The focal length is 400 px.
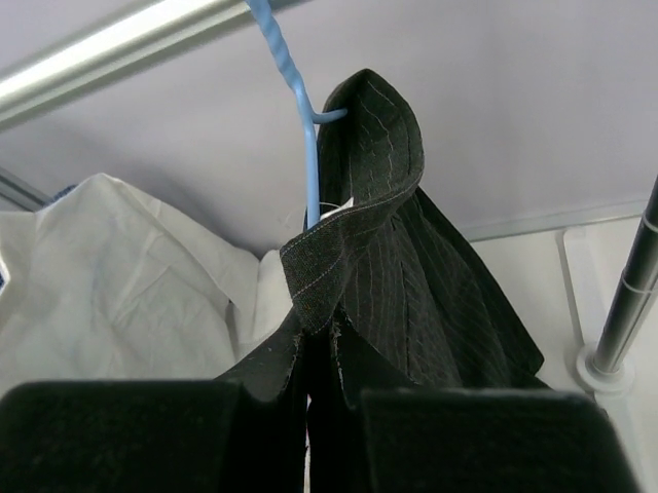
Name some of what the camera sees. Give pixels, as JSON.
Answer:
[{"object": "blue hanger", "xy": [298, 92]}, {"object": "shirt", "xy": [411, 288]}]

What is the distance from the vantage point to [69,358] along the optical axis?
358mm

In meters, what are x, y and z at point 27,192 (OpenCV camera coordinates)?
(-0.471, -0.090, 0.622)

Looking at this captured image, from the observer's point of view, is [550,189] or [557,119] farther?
[550,189]

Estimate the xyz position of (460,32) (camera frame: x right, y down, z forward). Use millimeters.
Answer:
(123, -205, 375)

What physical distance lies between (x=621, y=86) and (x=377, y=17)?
10.37 inches

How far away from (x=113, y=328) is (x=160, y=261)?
0.351ft

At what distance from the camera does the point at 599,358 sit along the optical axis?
1.327ft

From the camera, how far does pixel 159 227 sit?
508 mm

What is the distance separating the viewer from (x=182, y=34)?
135 mm

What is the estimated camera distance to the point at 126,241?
461 mm

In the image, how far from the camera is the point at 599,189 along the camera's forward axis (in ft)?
1.775

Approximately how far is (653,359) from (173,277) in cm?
57.2

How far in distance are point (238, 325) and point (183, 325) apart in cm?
14.8

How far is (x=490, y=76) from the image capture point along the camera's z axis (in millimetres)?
412

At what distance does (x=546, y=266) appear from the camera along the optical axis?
55.0 cm

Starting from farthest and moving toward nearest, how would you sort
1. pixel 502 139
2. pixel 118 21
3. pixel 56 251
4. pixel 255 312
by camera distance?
pixel 255 312 > pixel 502 139 > pixel 56 251 > pixel 118 21
